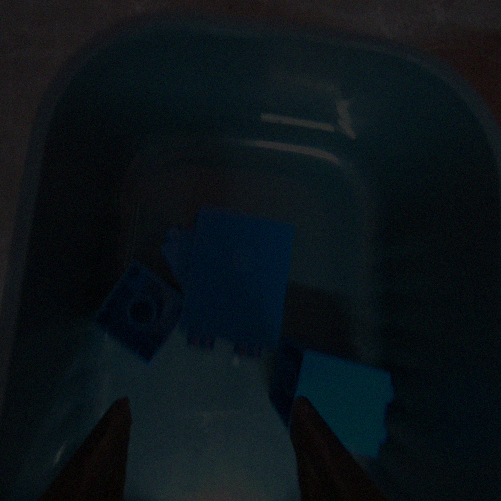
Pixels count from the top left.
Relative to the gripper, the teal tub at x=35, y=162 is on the left.
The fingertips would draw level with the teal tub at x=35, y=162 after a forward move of 3.6 centimeters.
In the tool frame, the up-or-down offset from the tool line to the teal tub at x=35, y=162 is 6.6 centimeters up.
